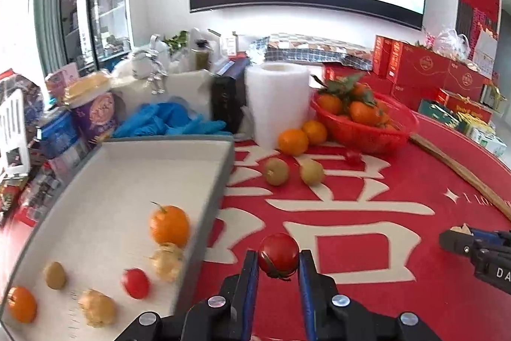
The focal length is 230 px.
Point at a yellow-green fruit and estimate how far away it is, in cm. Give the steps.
Pixel: (310, 170)
Opposite edges: (308, 159), (314, 185)
Apparent size = √((314 - 308)² + (185 - 159)²) = 27 px
Physical size ≈ 2.8 cm
Depth = focal length · physical size / apparent size = 230 · 2.8 / 27 = 23.9 cm
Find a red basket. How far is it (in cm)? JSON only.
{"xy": [368, 139], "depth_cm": 26.1}
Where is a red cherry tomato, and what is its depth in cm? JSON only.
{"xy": [134, 281], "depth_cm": 13.5}
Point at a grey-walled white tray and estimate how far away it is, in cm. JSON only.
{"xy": [95, 231], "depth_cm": 18.4}
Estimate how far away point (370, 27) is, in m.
1.34
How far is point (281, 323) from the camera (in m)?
0.14
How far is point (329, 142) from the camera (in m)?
0.31
